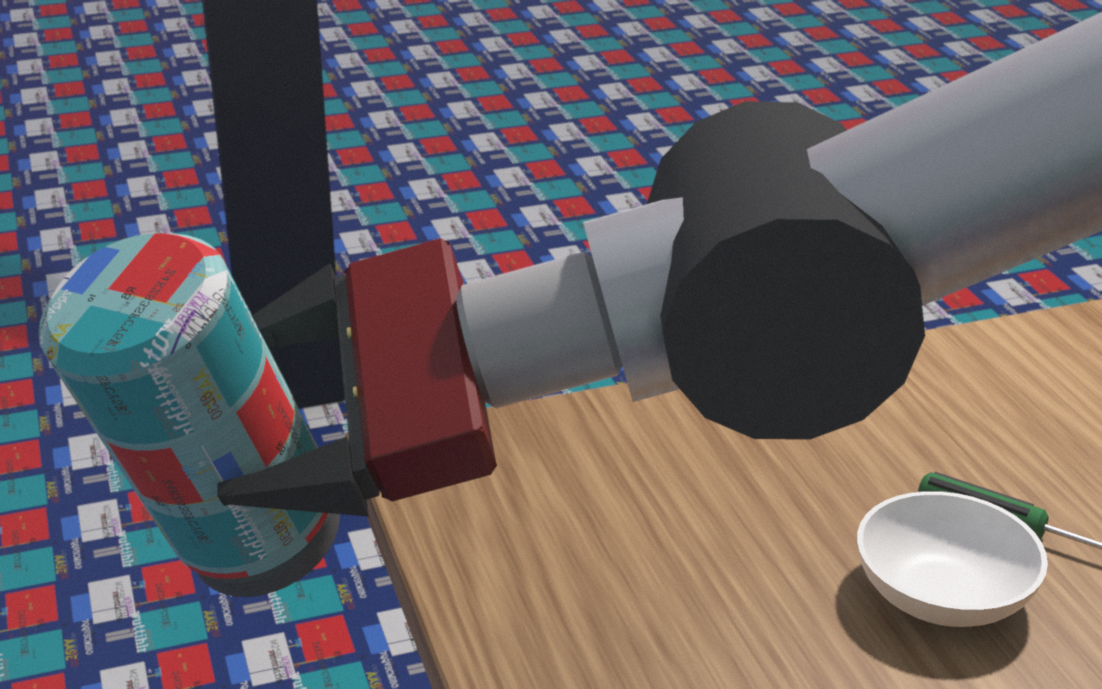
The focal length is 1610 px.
(1) Need the farther of pixel (896, 363) and the bowl @ (950, 558) from the camera. Reply in plain English.
Solution: The bowl @ (950, 558), I'd say.
(2) camera distance: the jar @ (186, 404) less than pixel (587, 9)?
Solution: yes
(3) distance camera pixel (874, 532)
Reply in plain English.
Solution: Close to 36.0 inches.
(4) Which one is farther, camera-wise: pixel (1000, 481) or pixel (807, 87)? Reply in plain English.
Solution: Pixel (807, 87) is further.
(5) Is the camera more than 90 inches away from pixel (155, 144)?
Solution: yes
